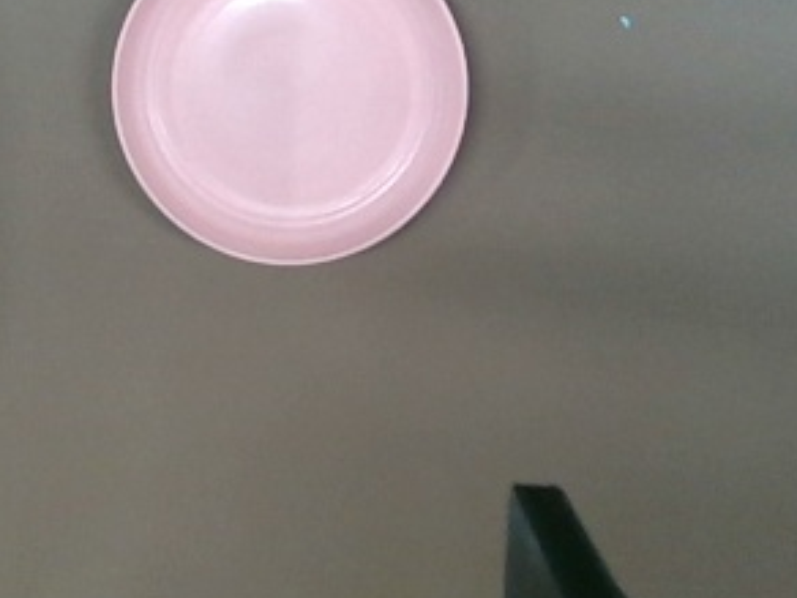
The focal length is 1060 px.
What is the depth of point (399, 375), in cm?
64.3
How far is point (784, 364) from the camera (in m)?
0.63
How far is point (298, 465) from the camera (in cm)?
65.6
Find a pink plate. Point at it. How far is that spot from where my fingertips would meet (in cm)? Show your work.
Where the fingertips would meet: pixel (198, 543), depth: about 16.4 cm
Pink plate: pixel (290, 88), depth: about 61.2 cm
Forward = object depth - fingertip depth = 61.2 - 16.4 = 44.8 cm
Right of the fingertips: about 2.5 cm
Down from the fingertips: about -9.3 cm
Distance = sqrt(forward^2 + right^2 + down^2) = sqrt(44.8^2 + 2.5^2 + (-9.3)^2) = 45.8 cm
